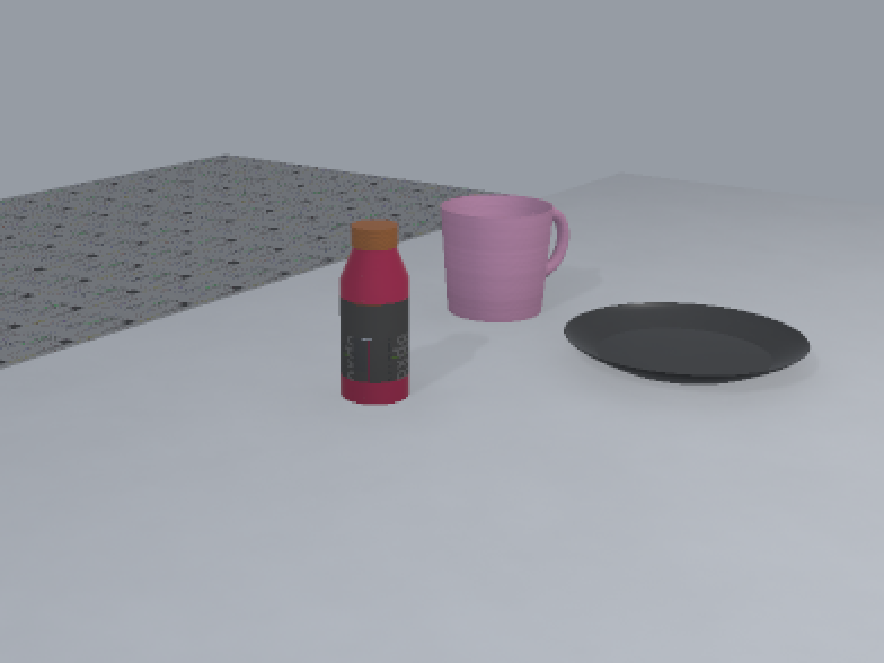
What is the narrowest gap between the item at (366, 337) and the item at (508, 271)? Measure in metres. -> 0.15
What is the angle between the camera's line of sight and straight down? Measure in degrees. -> 72
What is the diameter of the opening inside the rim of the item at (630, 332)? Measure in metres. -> 0.16
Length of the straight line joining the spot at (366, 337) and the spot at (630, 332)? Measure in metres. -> 0.24
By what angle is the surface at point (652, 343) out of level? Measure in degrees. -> 0
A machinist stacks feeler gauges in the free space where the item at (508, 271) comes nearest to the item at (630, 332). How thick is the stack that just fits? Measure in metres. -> 0.05
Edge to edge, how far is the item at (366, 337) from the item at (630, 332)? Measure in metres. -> 0.12
